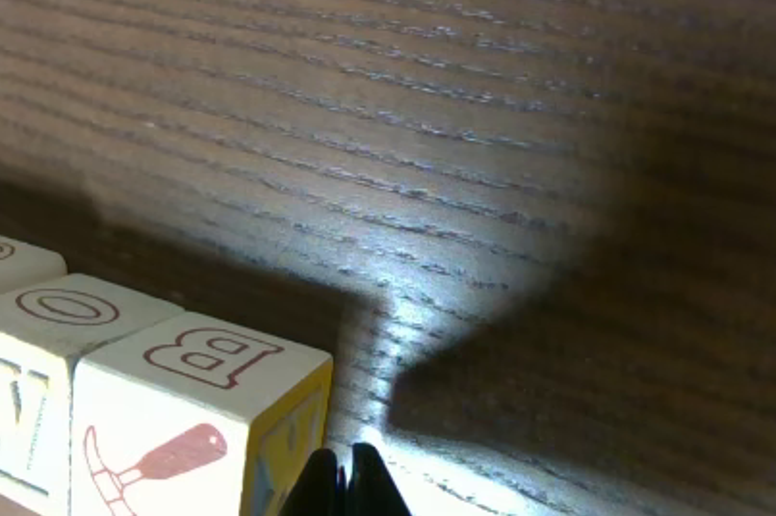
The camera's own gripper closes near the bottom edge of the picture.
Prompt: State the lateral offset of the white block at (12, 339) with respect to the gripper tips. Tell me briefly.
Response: Maybe 0.047 meters to the left.

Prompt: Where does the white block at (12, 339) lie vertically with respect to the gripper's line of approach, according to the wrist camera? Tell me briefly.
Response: 0.024 meters up in the wrist view.

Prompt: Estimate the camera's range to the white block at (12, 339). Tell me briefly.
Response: 0.092 meters or so.

